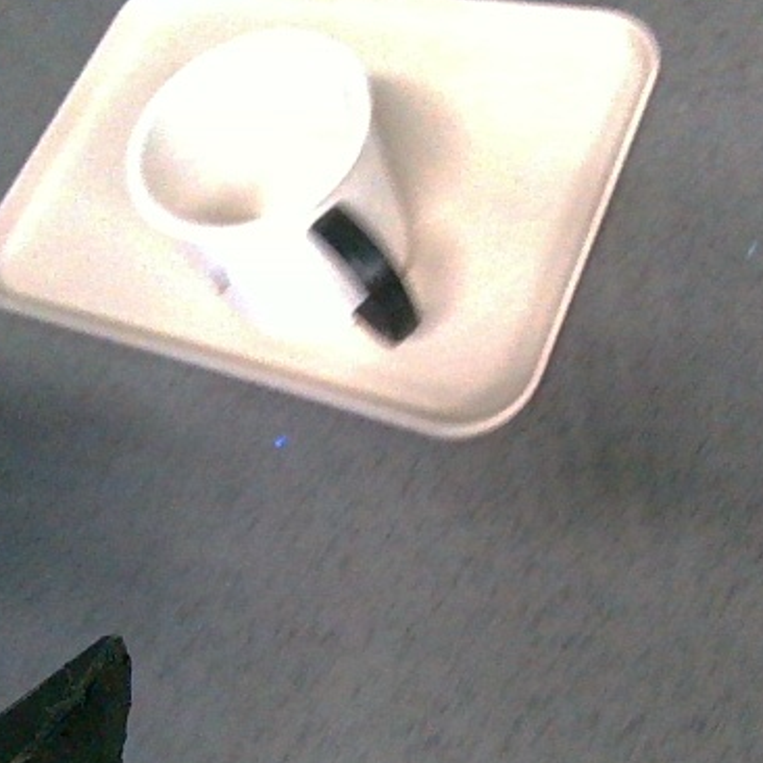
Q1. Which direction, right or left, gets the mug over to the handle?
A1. right

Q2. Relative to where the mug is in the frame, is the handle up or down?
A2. down

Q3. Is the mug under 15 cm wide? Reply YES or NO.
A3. YES

